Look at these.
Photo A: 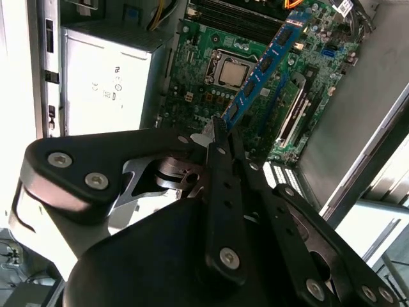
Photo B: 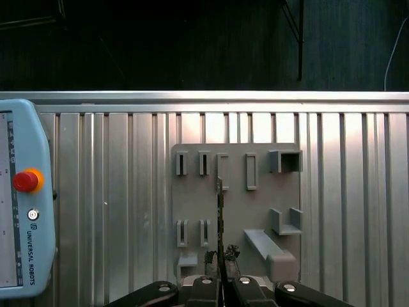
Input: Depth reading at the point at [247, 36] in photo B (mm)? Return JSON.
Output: {"answer_mm": 1285}
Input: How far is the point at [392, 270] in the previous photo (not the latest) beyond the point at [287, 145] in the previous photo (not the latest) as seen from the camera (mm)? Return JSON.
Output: {"answer_mm": 1342}
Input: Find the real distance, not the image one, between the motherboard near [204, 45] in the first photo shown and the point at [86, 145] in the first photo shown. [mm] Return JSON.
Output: {"answer_mm": 311}
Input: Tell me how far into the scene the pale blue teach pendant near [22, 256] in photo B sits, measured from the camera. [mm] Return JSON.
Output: {"answer_mm": 369}
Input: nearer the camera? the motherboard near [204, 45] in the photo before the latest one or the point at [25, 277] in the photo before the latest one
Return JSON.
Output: {"answer": "motherboard near [204, 45] in the photo before the latest one"}
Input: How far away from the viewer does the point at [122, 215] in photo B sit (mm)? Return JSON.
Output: {"answer_mm": 412}
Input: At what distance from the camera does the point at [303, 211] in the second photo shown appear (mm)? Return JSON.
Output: {"answer_mm": 422}
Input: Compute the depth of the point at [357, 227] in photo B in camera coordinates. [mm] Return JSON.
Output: {"answer_mm": 426}
